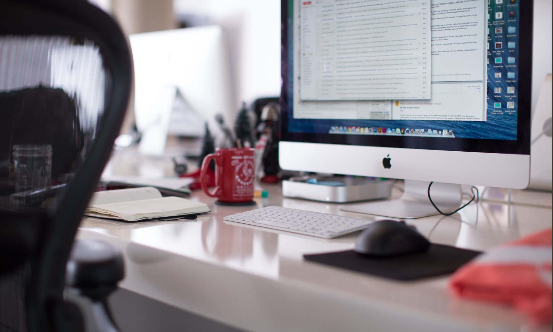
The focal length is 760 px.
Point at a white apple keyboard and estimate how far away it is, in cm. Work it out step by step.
Location: (300, 221)
Opposite edges: (224, 217), (370, 222)
Span in the image = √((370 − 224)² + (222 − 217)²) = 146 px
True span ≈ 23.8 cm
Distance = focal length × true span / span in the image = 760 × 23.8 / 146 = 123.9 cm
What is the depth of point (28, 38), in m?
0.964
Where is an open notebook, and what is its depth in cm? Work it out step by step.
Location: (140, 204)
Opposite edges: (90, 203), (208, 207)
Span in the image = √((208 − 90)² + (207 − 203)²) = 118 px
True span ≈ 21.2 cm
Distance = focal length × true span / span in the image = 760 × 21.2 / 118 = 136.5 cm
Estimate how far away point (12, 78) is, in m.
0.987
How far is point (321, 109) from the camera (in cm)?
150.3
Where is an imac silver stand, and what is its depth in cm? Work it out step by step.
Location: (414, 201)
Opposite edges: (340, 209), (461, 193)
Span in the image = √((461 − 340)² + (209 − 193)²) = 122 px
True span ≈ 23.0 cm
Distance = focal length × true span / span in the image = 760 × 23.0 / 122 = 143.3 cm
